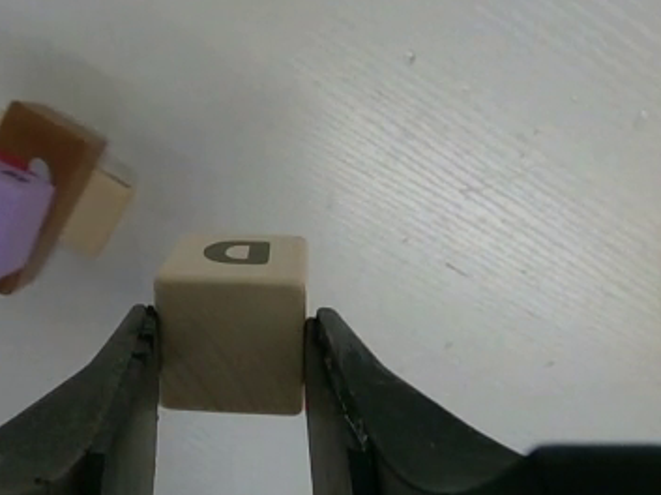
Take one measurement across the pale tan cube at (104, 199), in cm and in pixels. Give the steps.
Actual span ≈ 3.7 cm
Edges: (77, 252), (121, 167)
Span in pixels = √((121 − 77)² + (252 − 167)²) = 96 px
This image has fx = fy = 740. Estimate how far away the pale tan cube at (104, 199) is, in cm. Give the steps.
Distance = focal length × actual span ÷ span in pixels = 740 × 3.7 ÷ 96 = 28.5 cm
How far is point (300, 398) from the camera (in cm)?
14.3
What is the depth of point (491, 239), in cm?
28.2
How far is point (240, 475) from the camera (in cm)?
29.4
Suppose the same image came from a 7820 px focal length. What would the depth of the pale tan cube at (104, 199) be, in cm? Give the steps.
Distance = focal length × actual span ÷ span in pixels = 7820 × 3.7 ÷ 96 = 301.4 cm
